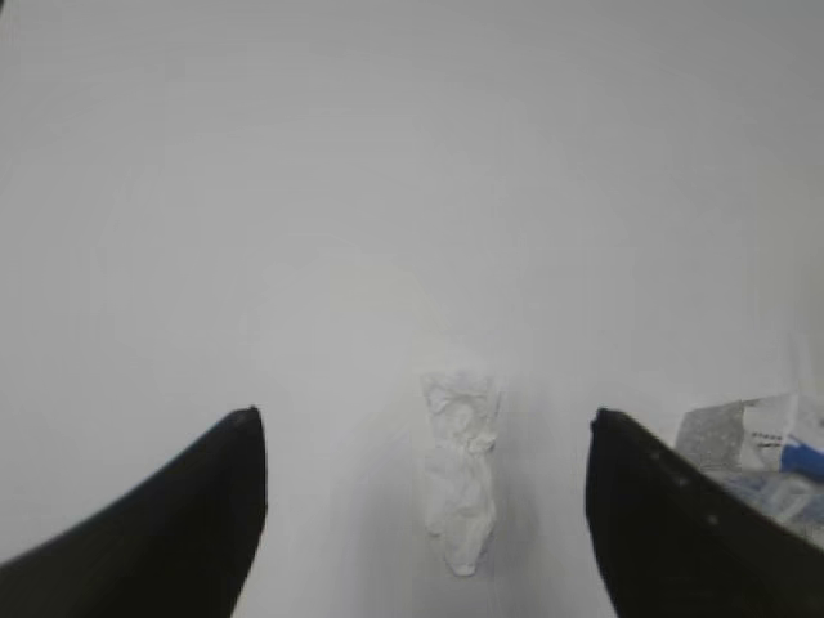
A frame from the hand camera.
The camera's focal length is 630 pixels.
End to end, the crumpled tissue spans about 10.5 cm.
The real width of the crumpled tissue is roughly 3.7 cm.
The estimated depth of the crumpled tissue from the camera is 33.7 cm.
